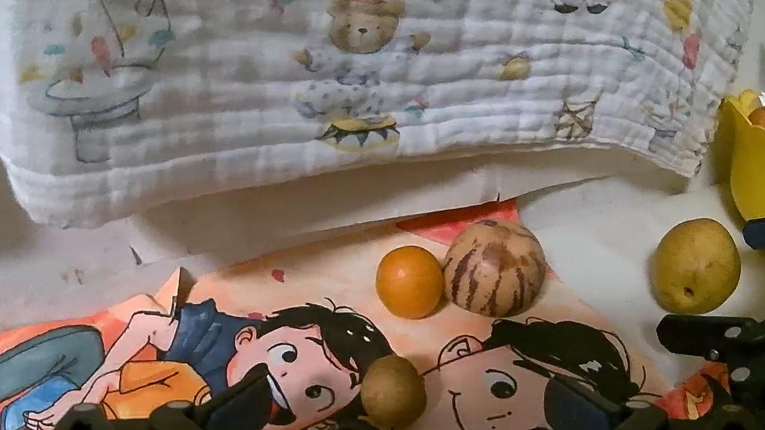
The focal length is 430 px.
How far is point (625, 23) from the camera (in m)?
0.19
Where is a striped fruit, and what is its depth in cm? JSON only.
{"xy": [495, 269], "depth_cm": 19.8}
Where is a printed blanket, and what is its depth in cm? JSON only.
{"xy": [346, 14], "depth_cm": 14.5}
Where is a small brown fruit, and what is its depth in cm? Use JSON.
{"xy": [394, 393], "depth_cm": 16.0}
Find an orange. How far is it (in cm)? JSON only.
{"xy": [408, 282], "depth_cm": 20.6}
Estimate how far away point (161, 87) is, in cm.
11.1
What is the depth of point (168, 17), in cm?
10.2
